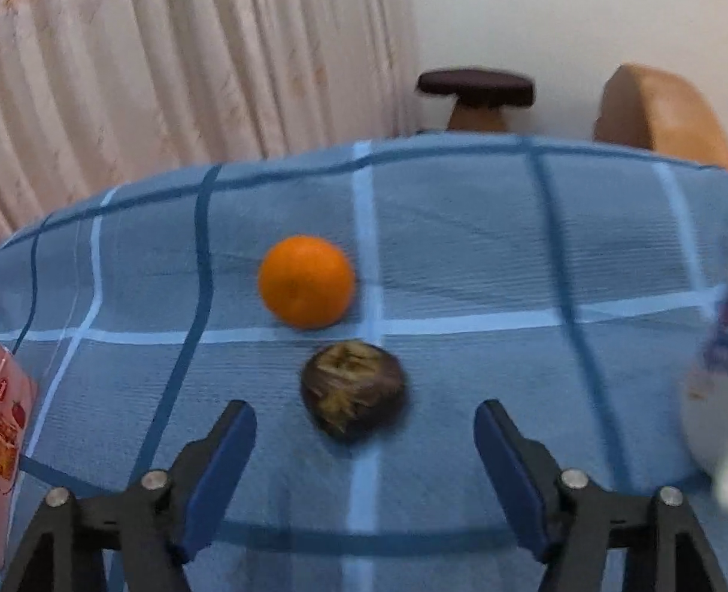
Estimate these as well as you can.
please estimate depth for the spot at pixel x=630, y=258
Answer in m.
Approximately 0.172 m
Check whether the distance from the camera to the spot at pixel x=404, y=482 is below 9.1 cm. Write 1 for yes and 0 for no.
0
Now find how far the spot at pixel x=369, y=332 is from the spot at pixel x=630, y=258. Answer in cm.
Approximately 15.9 cm
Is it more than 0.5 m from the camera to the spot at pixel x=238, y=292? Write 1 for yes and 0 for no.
0
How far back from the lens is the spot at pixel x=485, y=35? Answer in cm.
Approximately 173.2 cm
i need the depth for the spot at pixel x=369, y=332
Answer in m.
Approximately 0.184 m
